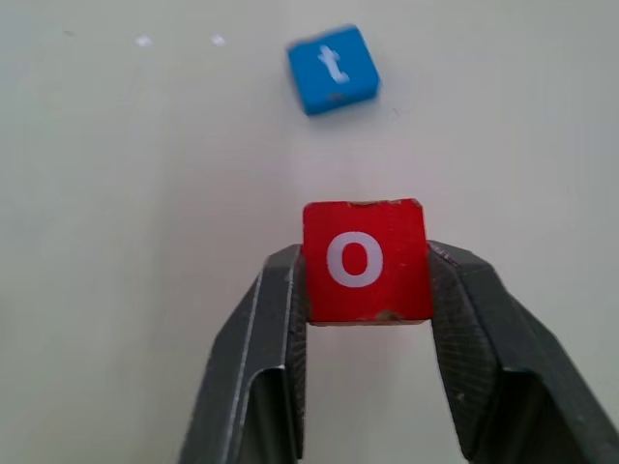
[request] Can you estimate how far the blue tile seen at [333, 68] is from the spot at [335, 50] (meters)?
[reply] 0.009 m.
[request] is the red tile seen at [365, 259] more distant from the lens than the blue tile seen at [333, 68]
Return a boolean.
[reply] False
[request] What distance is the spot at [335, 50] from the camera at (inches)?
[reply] 6.2 in.
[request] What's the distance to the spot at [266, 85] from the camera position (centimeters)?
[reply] 15.9 cm.
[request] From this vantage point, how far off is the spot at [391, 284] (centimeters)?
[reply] 9.2 cm.
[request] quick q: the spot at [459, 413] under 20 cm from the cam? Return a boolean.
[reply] True
